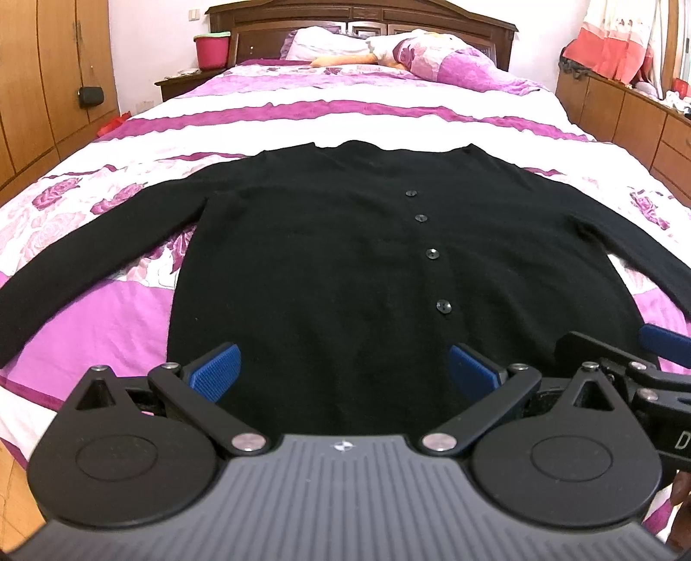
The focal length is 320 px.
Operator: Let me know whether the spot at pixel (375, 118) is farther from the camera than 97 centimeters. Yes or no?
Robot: no
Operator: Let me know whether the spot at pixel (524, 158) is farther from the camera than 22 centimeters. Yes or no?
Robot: yes
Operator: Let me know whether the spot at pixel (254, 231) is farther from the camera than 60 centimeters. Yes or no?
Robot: no
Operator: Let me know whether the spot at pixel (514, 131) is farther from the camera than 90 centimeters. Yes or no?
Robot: no
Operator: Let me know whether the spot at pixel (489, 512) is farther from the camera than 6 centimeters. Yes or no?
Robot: no
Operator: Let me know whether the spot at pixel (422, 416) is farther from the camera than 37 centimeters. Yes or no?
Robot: no
